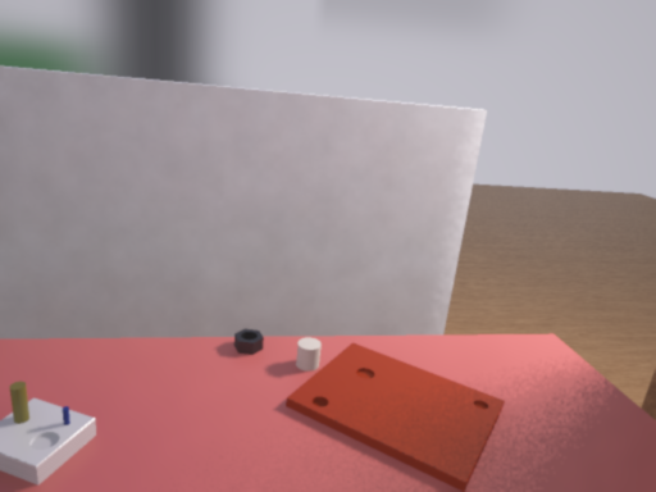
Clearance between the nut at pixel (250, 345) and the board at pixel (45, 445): 190 mm
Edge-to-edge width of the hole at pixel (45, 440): 22 mm
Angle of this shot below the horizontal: 19°
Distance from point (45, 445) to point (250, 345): 241 mm
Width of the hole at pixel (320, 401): 18 mm
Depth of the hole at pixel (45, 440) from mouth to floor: 4 mm
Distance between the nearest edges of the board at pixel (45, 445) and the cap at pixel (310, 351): 226 mm
